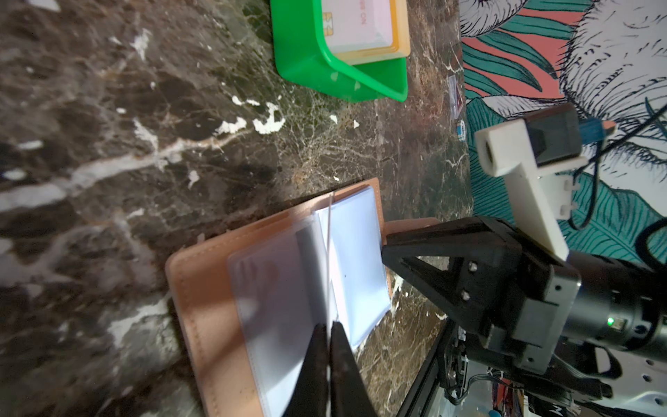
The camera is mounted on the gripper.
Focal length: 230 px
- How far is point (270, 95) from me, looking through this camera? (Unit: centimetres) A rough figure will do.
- 13 cm.
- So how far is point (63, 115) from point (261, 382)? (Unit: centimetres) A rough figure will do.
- 12 cm.
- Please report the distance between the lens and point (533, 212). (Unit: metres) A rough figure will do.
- 0.15 m.
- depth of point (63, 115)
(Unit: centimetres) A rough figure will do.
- 7 cm.
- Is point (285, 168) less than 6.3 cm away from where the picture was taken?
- No.
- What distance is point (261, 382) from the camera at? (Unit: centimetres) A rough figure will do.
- 11 cm.
